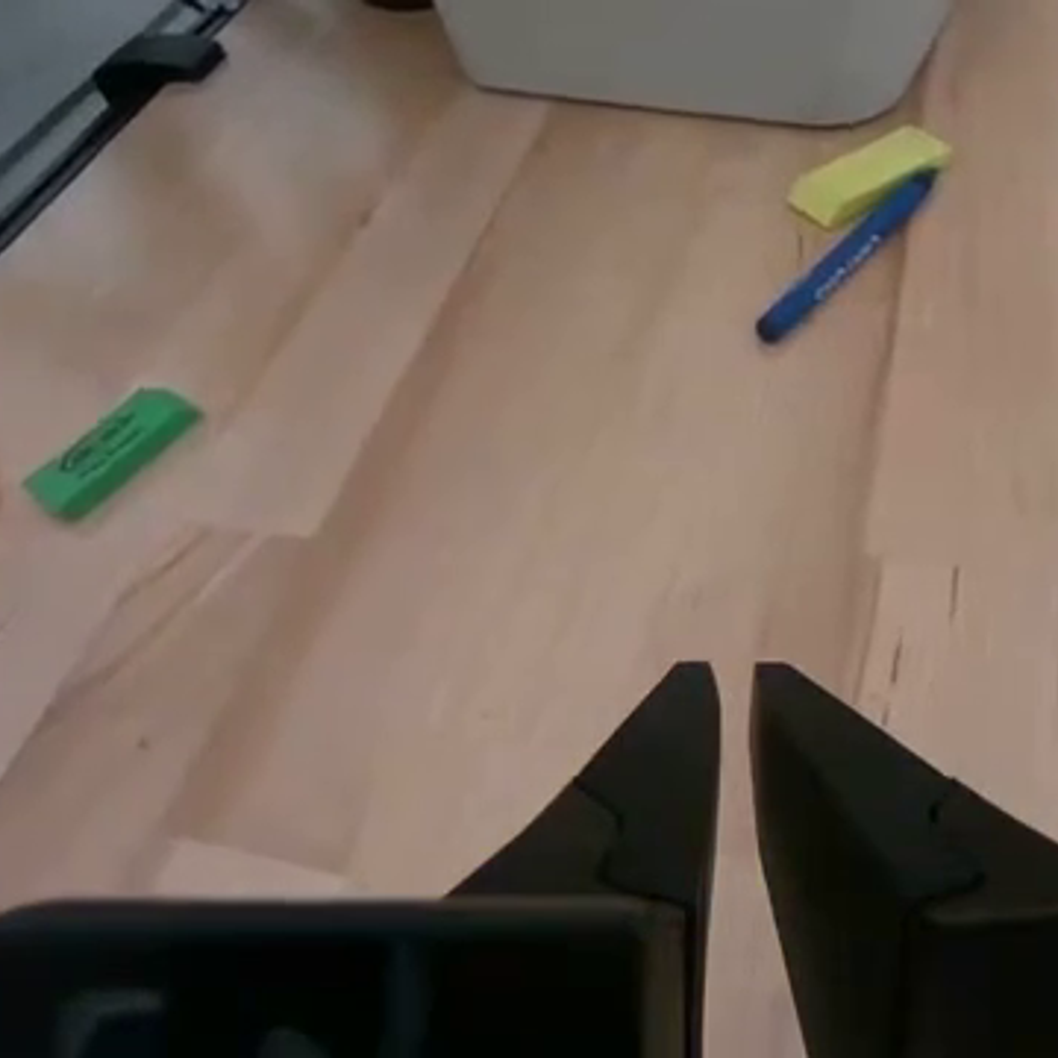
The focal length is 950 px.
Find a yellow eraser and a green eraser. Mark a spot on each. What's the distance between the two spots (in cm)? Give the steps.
Yellow eraser: pixel (841, 189), depth ≈ 29.5 cm
Green eraser: pixel (89, 471), depth ≈ 26.9 cm
Gap across the image ≈ 23.7 cm
Depth gap = 29.5 - 26.9 = 2.6 cm
Total distance = √(gap across the image² + depth gap²) = √(23.7² + 2.6²) = 23.8 cm
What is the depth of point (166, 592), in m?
0.245
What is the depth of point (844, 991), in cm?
7.8
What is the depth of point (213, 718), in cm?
21.9
